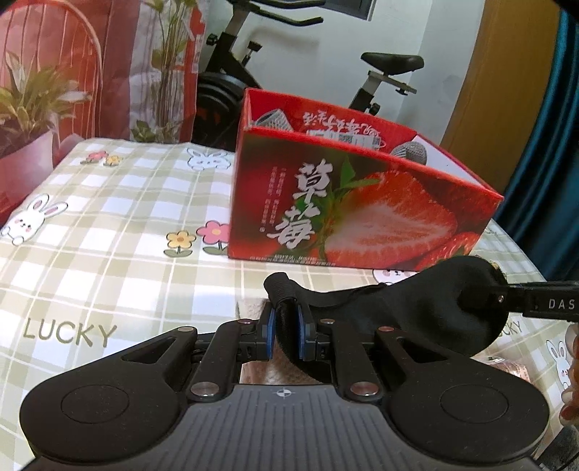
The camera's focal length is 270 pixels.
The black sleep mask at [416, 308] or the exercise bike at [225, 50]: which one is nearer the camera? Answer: The black sleep mask
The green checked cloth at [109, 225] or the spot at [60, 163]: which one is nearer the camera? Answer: The green checked cloth at [109, 225]
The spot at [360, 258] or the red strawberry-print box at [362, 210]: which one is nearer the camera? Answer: The red strawberry-print box at [362, 210]
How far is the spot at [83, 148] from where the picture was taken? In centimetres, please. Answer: 37.7cm
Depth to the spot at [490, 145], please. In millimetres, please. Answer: 635mm
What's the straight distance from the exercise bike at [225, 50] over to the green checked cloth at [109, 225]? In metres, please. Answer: 0.929m
